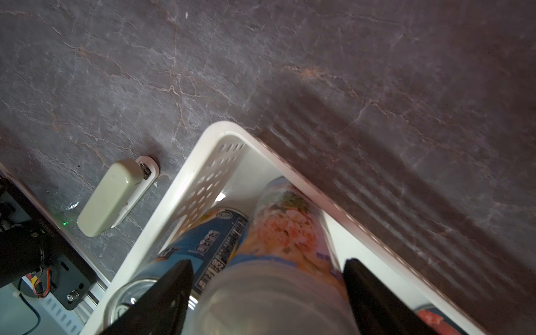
What's the straight-line gap from fingertip to the half-hidden can located at column 205, row 242? Use a full sentence. -> Measured at the fingertips, my distance to the half-hidden can located at column 205, row 242 is 73 mm.
